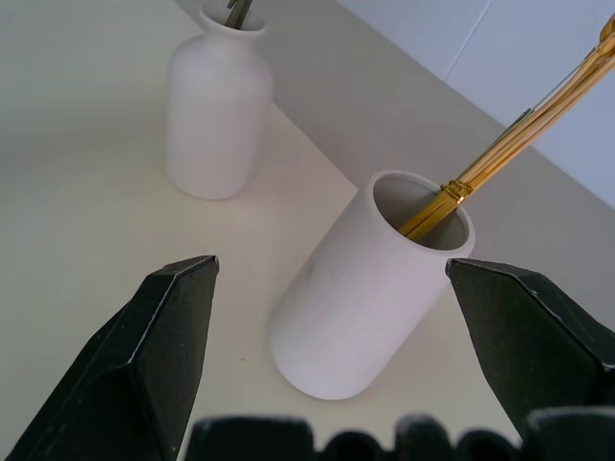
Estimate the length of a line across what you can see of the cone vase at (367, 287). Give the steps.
Physical size ≈ 6.7 cm
Edge pixels: (316, 248), (417, 324)
Size in pixels = √((417 − 316)² + (324 − 248)²) = 126 px
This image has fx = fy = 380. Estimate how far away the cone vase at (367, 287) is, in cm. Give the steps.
Distance from the camera = focal length × physical size / size in pixels = 380 × 6.7 / 126 = 20.2 cm
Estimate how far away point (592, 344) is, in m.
0.060
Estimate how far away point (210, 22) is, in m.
0.242
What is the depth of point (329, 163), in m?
0.424
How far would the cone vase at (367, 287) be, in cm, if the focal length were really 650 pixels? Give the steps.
Distance from the camera = focal length × physical size / size in pixels = 650 × 6.7 / 126 = 34.6 cm
